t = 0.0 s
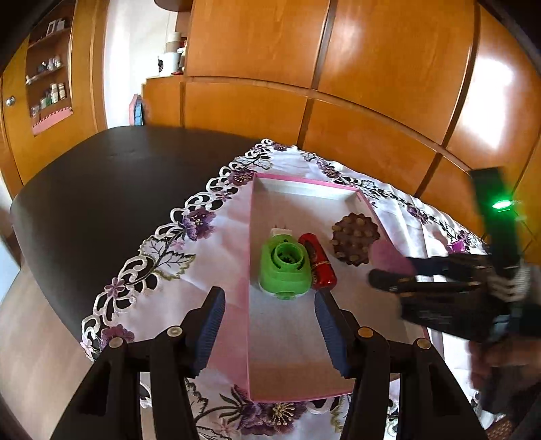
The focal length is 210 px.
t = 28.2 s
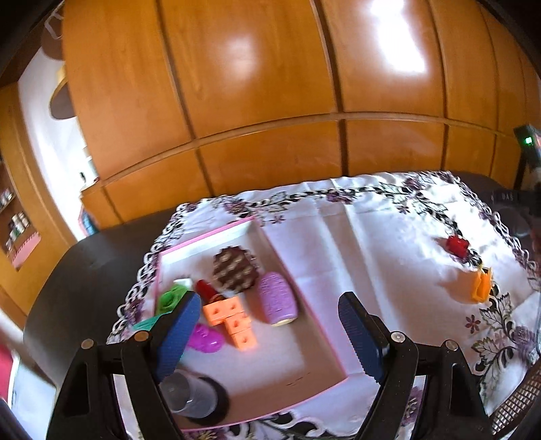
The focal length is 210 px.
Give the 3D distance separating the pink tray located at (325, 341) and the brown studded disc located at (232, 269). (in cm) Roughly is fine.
14
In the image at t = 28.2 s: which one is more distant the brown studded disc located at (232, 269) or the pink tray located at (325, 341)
brown studded disc
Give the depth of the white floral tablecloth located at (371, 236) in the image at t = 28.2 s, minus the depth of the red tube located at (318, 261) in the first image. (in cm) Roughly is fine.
10
